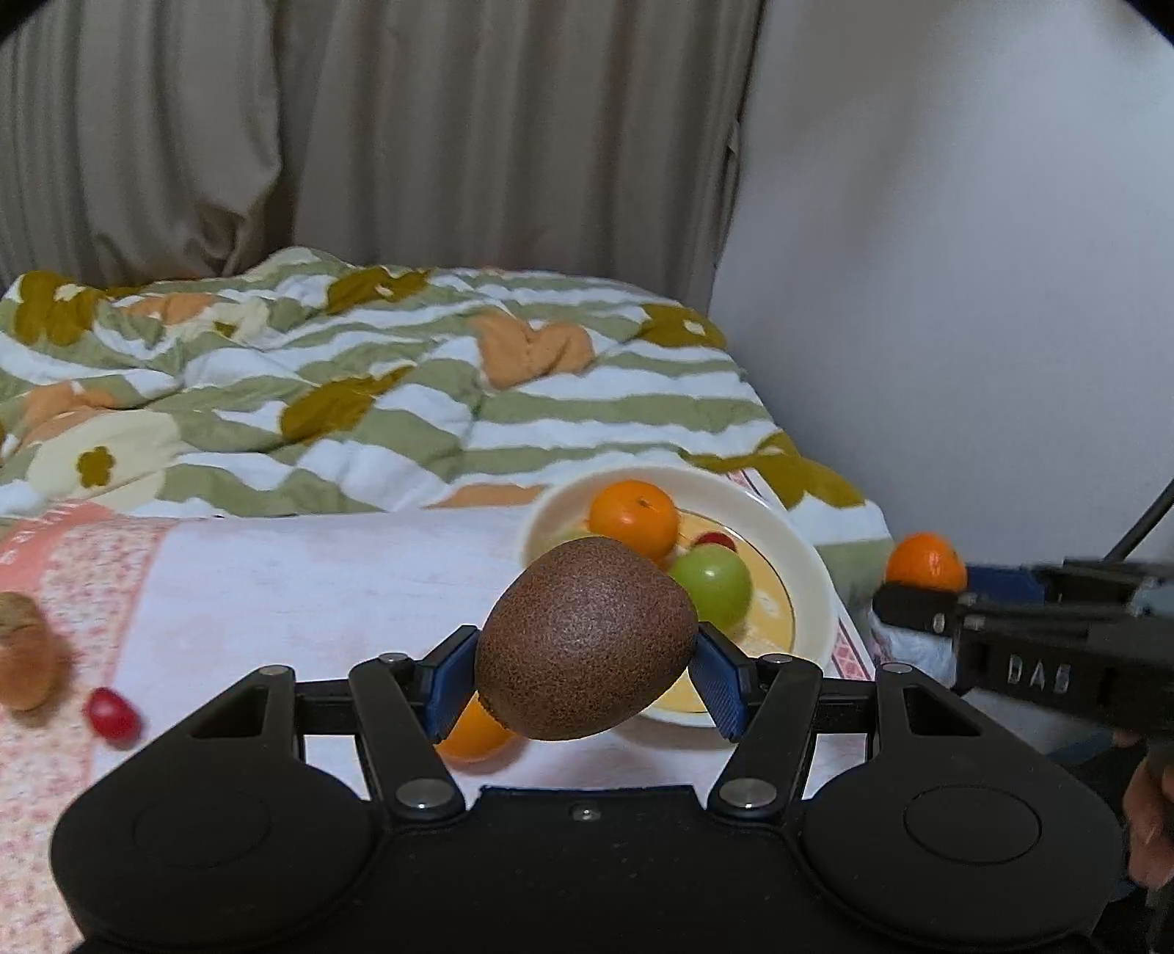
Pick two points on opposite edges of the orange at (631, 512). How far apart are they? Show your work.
True span: about 5.4 cm
Opposite edges: (596, 496), (677, 533)
Span in pixels = sqrt((677 - 596)^2 + (533 - 496)^2) = 89 px
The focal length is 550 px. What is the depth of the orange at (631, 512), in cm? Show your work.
Distance = focal length * true span / span in pixels = 550 * 5.4 / 89 = 33.4 cm
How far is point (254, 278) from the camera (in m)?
0.976
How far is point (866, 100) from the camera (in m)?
0.682
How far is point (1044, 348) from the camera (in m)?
0.496
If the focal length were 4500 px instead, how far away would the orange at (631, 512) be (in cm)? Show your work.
Distance = focal length * true span / span in pixels = 4500 * 5.4 / 89 = 273.0 cm
